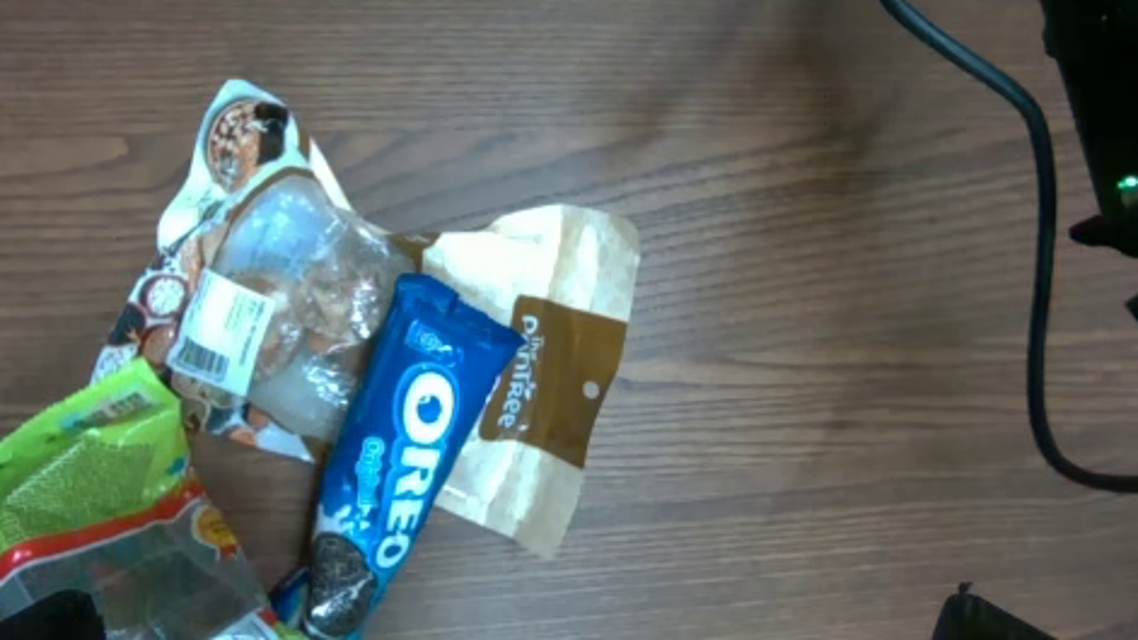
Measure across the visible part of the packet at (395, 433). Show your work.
Physical size ≈ 14.9 cm
Opposite edges: (297, 625), (462, 306)
Size in the image = √((462 - 297)² + (625 - 306)²) = 359 px
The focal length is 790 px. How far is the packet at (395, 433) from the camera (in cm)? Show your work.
Depth = focal length × physical size / size in the image = 790 × 14.9 / 359 = 32.8 cm
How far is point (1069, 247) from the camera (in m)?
0.443
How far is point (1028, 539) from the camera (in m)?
0.430
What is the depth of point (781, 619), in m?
0.407
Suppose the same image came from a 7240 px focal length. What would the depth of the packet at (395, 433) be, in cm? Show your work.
Depth = focal length × physical size / size in the image = 7240 × 14.9 / 359 = 300.5 cm
